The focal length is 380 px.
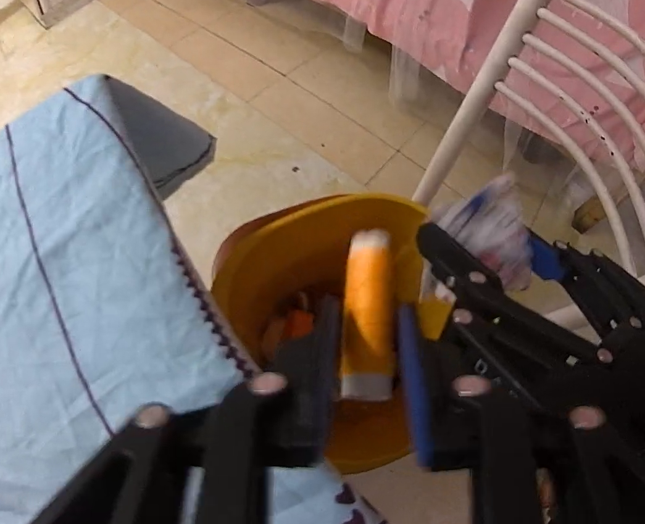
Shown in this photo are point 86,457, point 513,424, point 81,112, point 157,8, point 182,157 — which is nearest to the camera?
point 513,424

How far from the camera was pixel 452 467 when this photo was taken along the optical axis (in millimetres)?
68

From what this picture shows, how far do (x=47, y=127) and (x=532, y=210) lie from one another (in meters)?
1.296

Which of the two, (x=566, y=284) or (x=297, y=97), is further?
(x=297, y=97)

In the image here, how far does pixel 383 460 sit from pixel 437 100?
4.281ft

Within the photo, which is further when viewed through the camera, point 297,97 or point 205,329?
point 297,97

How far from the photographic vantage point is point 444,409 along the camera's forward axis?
0.077 meters

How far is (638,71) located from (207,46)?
1519mm

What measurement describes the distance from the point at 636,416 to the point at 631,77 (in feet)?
1.120

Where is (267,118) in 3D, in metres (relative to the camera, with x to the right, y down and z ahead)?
(-0.189, -0.468, 1.185)

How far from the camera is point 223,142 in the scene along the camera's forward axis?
1.135 m

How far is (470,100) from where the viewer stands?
42.1 centimetres

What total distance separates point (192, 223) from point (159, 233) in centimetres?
89.0

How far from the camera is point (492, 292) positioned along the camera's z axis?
5.56 inches

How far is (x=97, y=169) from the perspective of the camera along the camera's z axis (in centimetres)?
19.6

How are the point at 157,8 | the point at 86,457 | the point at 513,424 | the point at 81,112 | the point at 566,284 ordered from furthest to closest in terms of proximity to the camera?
the point at 157,8 > the point at 81,112 > the point at 566,284 > the point at 86,457 > the point at 513,424

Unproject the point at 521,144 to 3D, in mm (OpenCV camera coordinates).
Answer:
(614, -359, 1027)

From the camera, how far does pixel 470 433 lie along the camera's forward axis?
7.0cm

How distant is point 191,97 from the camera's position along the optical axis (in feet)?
3.921

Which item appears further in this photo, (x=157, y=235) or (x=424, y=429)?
(x=157, y=235)

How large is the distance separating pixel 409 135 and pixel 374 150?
14.9cm

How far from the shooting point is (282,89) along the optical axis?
1.240 m

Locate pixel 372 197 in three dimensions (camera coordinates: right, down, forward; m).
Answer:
(0.044, -0.057, 0.335)
